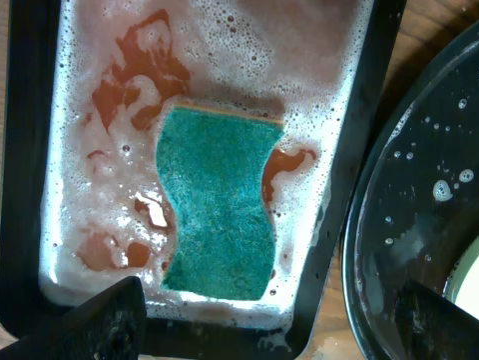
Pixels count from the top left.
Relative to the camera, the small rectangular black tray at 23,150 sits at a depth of 7.5 inches.
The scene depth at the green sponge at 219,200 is 7.8 inches.
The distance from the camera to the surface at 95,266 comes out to 9.0 inches.
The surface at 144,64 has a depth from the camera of 7.8 inches.
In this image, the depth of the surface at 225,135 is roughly 7.4 inches.
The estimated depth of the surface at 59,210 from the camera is 8.6 inches.
